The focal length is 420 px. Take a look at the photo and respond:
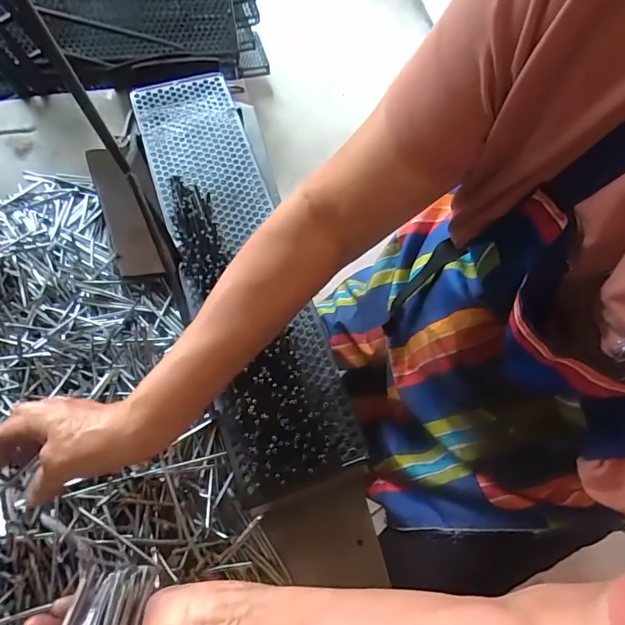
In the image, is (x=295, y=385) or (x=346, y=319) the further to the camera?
(x=346, y=319)

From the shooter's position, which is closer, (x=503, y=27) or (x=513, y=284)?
(x=503, y=27)

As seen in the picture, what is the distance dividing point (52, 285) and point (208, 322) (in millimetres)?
360

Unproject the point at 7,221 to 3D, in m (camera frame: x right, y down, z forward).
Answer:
(-0.453, -0.134, 0.626)

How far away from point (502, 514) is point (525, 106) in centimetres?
43.2

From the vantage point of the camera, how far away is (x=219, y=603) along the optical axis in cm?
27.6

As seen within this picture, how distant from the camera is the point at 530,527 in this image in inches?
18.42

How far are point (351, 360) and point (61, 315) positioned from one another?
38.5 centimetres

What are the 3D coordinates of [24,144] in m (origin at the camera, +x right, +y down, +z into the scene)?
(-0.473, -0.275, 0.693)

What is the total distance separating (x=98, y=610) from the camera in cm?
28.5

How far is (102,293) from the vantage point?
0.563 meters

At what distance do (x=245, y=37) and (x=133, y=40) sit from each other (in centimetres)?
79.6

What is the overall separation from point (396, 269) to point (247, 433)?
29.9cm

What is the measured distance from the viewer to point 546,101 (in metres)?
0.218

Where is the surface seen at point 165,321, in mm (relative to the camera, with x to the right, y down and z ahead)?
(-197, 12, 566)

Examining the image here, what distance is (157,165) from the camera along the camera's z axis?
0.592 m

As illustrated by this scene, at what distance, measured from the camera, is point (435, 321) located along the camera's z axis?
0.450 meters

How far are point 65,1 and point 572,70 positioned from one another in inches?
35.96

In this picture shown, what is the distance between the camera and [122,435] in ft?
1.010

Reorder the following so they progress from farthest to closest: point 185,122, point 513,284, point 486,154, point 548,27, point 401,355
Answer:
point 185,122
point 401,355
point 513,284
point 486,154
point 548,27

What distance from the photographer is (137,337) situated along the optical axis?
0.520m

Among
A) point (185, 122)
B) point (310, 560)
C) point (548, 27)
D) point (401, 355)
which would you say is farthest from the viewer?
point (185, 122)
